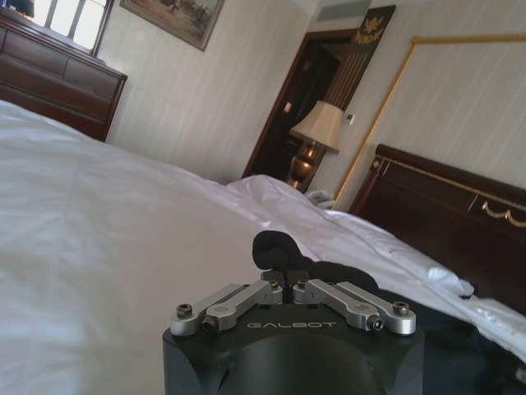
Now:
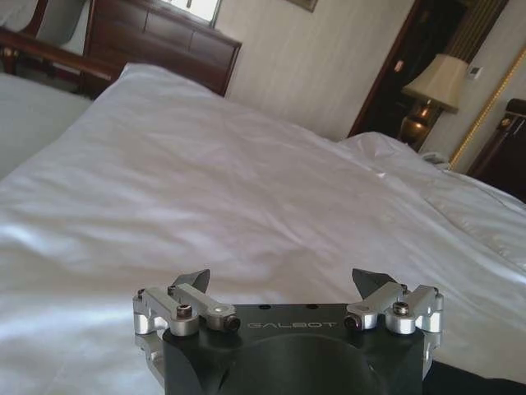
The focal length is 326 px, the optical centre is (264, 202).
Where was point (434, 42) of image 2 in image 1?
[316, 88]
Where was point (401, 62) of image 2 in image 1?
[289, 104]
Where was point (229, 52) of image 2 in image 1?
[113, 84]
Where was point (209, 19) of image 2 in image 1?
[90, 47]
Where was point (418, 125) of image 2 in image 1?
[306, 164]
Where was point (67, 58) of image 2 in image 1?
out of view
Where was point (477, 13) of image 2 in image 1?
[347, 68]
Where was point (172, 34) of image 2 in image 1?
[41, 59]
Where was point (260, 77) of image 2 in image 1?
[150, 111]
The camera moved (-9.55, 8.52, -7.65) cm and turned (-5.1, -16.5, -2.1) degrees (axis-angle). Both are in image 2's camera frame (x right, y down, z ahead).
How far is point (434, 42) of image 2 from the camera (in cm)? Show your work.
Match in image 1: (316, 88)
Lens distortion: small
With the camera's turn undone = (316, 88) rotated by (5.1, 16.5, 2.1) degrees = (430, 45)
Parallax in x = 430 - 434 = -4 px, too small to triangulate
Estimated depth: about 321.0 cm
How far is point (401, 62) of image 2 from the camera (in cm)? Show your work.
Match in image 1: (289, 104)
Lens distortion: small
With the camera's turn undone = (289, 104) rotated by (5.1, 16.5, 2.1) degrees = (396, 66)
Parallax in x = 396 - 401 = -5 px, too small to triangulate
Estimated depth: about 334.3 cm
